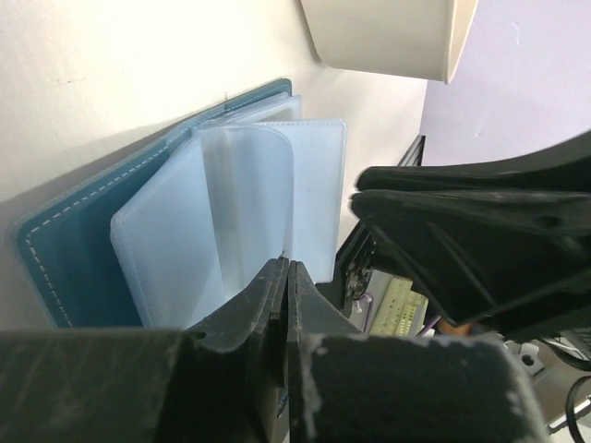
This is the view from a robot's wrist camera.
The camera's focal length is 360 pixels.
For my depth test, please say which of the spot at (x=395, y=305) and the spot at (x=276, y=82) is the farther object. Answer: the spot at (x=395, y=305)
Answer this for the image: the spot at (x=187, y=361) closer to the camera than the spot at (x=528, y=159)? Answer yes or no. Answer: yes
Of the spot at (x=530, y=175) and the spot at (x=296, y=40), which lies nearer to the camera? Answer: the spot at (x=530, y=175)
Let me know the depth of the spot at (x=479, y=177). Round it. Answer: 17 centimetres
